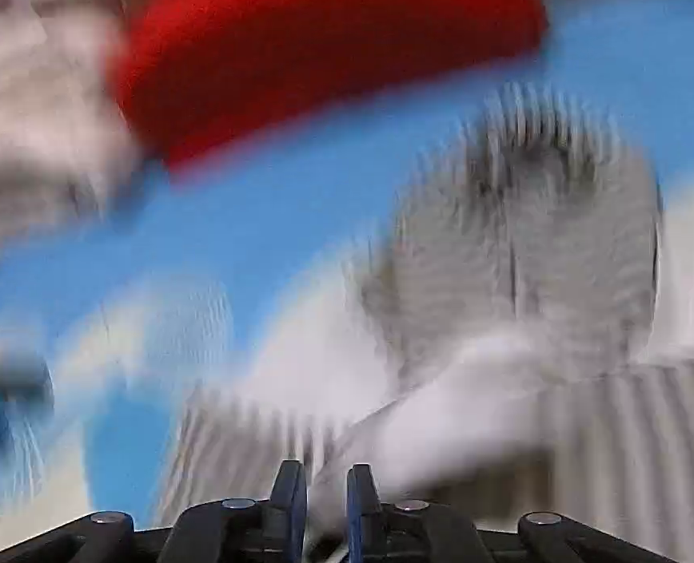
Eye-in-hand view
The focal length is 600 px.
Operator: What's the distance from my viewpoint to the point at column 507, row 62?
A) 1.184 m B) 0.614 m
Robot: B
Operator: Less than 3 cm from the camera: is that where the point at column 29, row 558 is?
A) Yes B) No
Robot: B
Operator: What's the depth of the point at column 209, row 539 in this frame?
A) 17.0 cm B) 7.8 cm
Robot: B
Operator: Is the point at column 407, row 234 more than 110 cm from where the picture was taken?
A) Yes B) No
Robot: B
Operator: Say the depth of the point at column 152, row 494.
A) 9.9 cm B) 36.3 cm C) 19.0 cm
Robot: B
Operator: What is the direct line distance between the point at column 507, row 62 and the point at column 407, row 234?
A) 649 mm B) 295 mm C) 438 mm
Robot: B
